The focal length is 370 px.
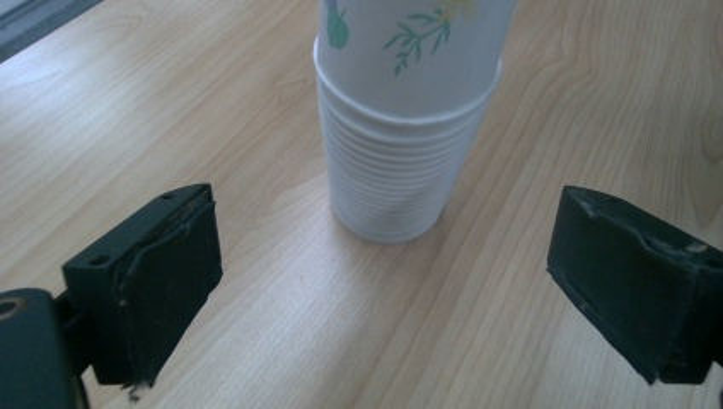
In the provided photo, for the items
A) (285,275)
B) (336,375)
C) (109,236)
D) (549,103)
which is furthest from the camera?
(549,103)

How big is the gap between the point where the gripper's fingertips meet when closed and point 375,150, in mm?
43

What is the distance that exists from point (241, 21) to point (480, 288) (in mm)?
292

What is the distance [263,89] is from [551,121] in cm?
21.6

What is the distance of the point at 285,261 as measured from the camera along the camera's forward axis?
0.217m

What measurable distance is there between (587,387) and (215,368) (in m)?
0.189

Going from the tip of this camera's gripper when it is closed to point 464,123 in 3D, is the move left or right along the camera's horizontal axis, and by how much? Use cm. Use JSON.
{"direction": "right", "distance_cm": 3.0}

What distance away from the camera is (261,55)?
30.0 centimetres

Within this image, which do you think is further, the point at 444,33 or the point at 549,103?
the point at 549,103

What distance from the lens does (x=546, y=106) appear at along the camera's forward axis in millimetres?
277

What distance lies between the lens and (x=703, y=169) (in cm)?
25.0

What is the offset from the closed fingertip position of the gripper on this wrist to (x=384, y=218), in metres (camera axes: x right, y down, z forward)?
(0.002, 0.000, 0.080)

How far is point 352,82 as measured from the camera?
0.126 m

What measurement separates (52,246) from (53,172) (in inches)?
2.20

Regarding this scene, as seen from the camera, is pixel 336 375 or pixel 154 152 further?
pixel 154 152

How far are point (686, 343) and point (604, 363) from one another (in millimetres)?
158

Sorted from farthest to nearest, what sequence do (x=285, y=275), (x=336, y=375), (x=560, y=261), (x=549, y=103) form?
(x=549, y=103), (x=285, y=275), (x=336, y=375), (x=560, y=261)

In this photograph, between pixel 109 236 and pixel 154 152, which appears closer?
pixel 109 236

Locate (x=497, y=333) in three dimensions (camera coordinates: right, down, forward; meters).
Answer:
(0.073, 0.069, 0.198)

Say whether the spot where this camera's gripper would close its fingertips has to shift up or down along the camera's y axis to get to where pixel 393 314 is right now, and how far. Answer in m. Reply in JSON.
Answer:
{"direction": "down", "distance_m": 0.053}

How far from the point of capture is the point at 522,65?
0.297 meters

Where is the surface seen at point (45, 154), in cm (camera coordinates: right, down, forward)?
(-21.8, -3.5, 25.3)

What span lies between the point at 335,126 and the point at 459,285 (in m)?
0.118

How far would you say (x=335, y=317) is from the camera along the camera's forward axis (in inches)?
7.93

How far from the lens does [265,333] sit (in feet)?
0.648

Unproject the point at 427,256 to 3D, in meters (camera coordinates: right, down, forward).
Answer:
(0.039, 0.031, 0.219)

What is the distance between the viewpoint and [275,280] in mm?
211
